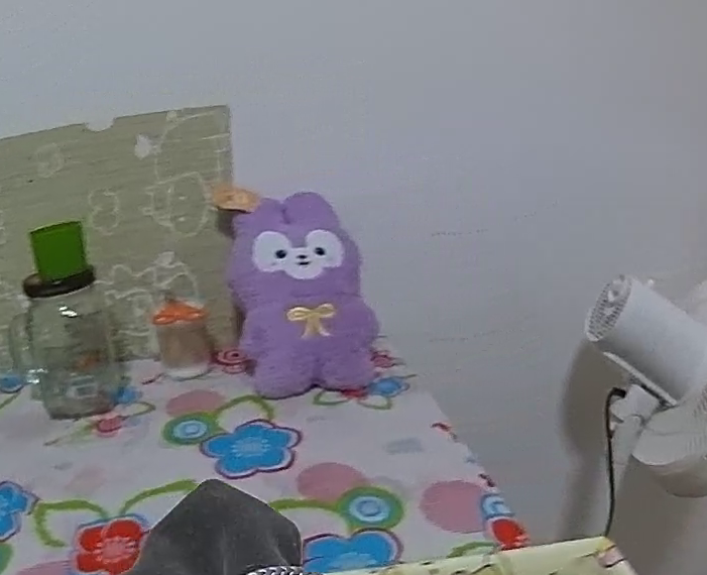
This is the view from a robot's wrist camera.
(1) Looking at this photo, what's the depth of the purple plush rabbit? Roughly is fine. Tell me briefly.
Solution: Maybe 60 cm.
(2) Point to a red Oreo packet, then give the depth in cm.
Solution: There isn't a red Oreo packet in this view.
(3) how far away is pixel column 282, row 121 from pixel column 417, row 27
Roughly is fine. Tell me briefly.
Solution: My estimate is 19 cm.
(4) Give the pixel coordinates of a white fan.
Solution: column 694, row 372
